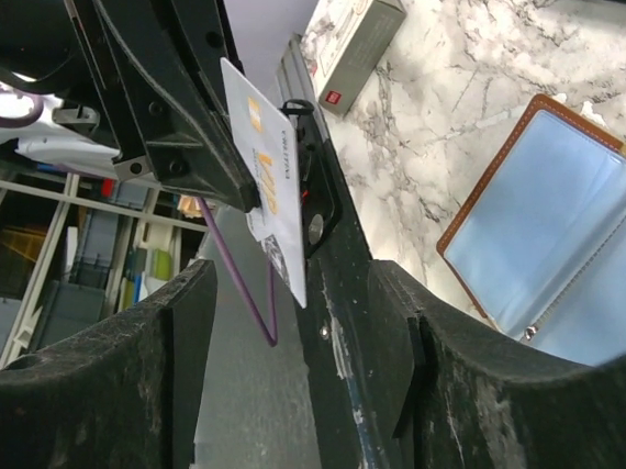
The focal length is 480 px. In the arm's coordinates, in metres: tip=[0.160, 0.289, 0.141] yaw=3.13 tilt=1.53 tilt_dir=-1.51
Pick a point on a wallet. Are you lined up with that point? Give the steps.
Wallet: at (607, 265)
Where the gripper would land, going straight down: (566, 329)
Offset right in the image: about 0.026 m
Offset up in the image: about 0.017 m
Image right, in the arm's axes = (cos(yaw), sin(yaw)) = (cos(3.13), sin(3.13)) = (-1.000, 0.012)
Image up, in the arm's axes = (-sin(yaw), cos(yaw)) = (-0.012, -1.000)
Move = offset right * image right + offset up * image up = 0.026 * (-1.000, 0.012) + 0.017 * (-0.012, -1.000) = (-0.026, -0.017) m
Target = tip + move = (0.160, 0.289) + (-0.026, -0.017) = (0.134, 0.272) m
Distance to move = sqrt((-0.026)^2 + (-0.017)^2) = 0.031 m
Lined up (within 0.02 m)? 0.031 >= 0.02, so no
